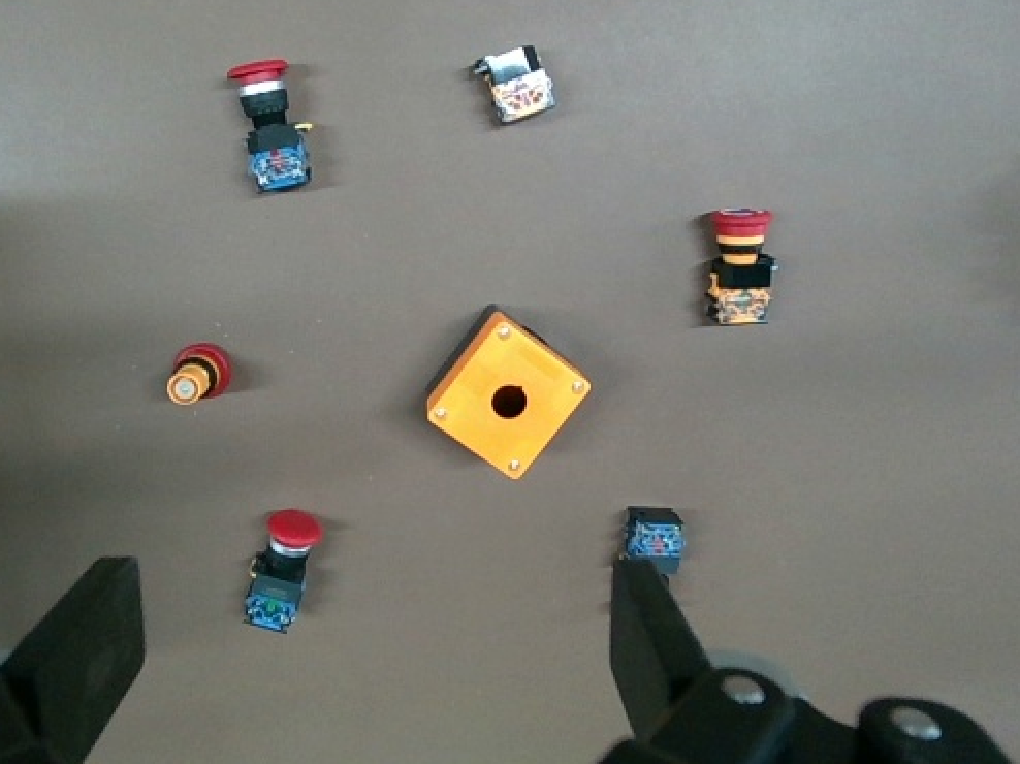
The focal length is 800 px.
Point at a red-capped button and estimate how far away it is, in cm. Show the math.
Location: (294, 529)
Edges: (269, 528), (321, 528)
Size in pixels = 321 − 269 = 52 px
Actual size ≈ 3.5 cm
Depth = focal length × actual size ÷ size in pixels = 800 × 3.5 ÷ 52 = 53.8 cm
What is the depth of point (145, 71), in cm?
50.4
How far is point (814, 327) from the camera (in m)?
0.56
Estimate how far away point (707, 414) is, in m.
0.56
